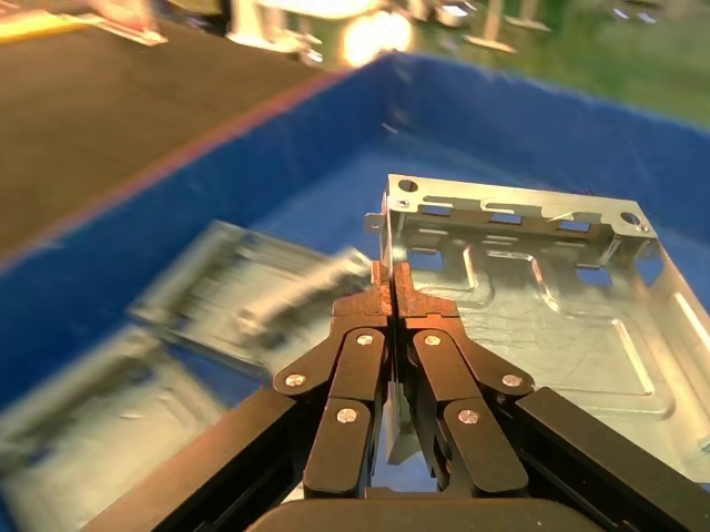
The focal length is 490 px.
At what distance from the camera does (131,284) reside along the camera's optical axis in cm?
36.2

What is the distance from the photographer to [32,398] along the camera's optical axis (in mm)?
316

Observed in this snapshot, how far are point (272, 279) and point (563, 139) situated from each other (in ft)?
0.924

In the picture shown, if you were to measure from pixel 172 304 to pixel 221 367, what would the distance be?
6.7 centimetres

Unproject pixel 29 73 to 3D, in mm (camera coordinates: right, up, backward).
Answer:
(-597, 353, -886)

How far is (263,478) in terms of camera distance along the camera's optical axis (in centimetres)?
8.7

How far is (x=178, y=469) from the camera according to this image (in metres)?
0.076

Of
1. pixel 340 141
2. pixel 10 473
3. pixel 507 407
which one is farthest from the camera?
pixel 340 141

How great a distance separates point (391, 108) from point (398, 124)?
0.064 feet

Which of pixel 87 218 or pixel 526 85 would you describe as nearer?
pixel 87 218

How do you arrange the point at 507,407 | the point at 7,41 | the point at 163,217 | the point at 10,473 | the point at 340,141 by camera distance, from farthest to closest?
the point at 7,41
the point at 340,141
the point at 163,217
the point at 10,473
the point at 507,407

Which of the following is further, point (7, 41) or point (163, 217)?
point (7, 41)

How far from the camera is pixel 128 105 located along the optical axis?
2.544 ft

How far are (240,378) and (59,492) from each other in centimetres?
12.0

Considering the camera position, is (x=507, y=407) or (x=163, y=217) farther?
(x=163, y=217)

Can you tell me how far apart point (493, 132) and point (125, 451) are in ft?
1.325

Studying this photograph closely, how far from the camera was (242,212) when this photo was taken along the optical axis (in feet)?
1.375

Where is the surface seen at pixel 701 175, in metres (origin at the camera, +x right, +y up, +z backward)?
(0.268, 0.070, -0.369)

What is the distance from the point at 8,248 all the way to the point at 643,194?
0.607m

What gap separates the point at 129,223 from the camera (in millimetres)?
348

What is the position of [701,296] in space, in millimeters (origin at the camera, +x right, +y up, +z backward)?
(252, -22, -347)

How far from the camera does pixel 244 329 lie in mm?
338

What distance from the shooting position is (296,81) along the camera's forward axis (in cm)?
85.9
